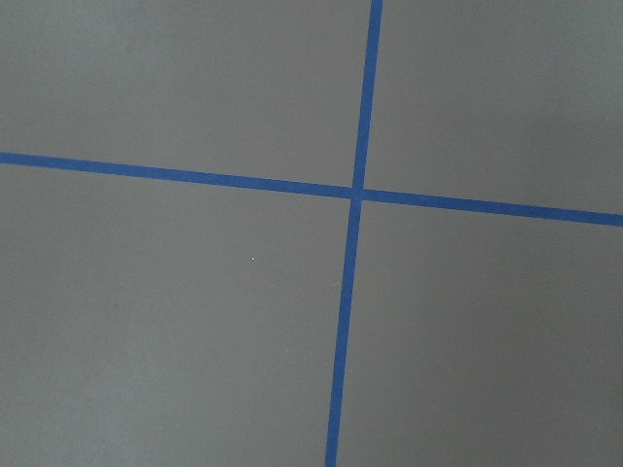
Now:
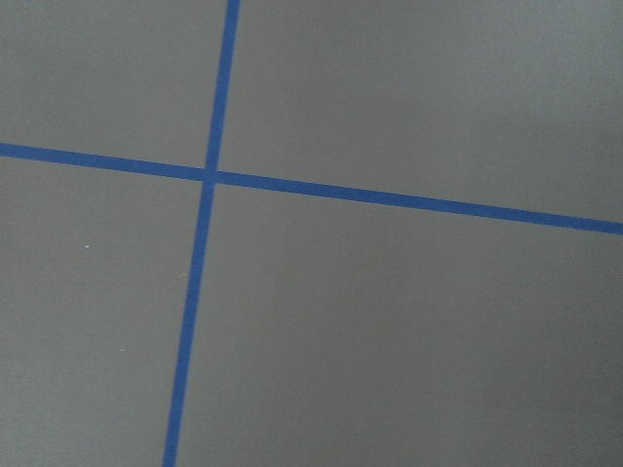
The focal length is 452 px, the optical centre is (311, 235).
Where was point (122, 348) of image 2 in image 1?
[283, 351]
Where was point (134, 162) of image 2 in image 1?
[291, 184]
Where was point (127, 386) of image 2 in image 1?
[288, 385]
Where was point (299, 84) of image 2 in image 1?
[437, 105]
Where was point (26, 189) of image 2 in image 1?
[198, 211]
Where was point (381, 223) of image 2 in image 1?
[519, 232]
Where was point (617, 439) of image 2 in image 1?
out of view
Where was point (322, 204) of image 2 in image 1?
[462, 216]
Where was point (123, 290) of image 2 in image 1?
[283, 298]
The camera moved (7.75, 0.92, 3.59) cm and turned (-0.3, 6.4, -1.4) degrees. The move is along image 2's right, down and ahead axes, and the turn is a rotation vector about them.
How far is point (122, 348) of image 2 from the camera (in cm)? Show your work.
Match in image 1: (283, 351)
Lens distortion: small
Without the rotation = (283, 351) rotated by (0.3, -6.4, 1.4) degrees = (229, 349)
Parallax in x = 229 - 122 = 107 px
Pixels from centre = 229 - 311 = -82 px
Depth = (focal length · move right - pixels from centre · move ahead) / parallax = (452 · 7.75 - (-82) · 3.59) / 107 = (3503 - (-294.38)) / 107 = 3797.38 / 107 = 35.5 cm
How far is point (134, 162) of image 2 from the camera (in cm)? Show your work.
Match in image 1: (291, 184)
Lens distortion: small
Without the rotation = (291, 184) rotated by (0.3, -6.4, 1.4) degrees = (241, 180)
Parallax in x = 241 - 134 = 107 px
Pixels from centre = 241 - 311 = -70 px
Depth = (focal length · move right - pixels from centre · move ahead) / parallax = (452 · 7.75 - (-70) · 3.59) / 107 = (3503 - (-251.3)) / 107 = 3754.3 / 107 = 35.1 cm
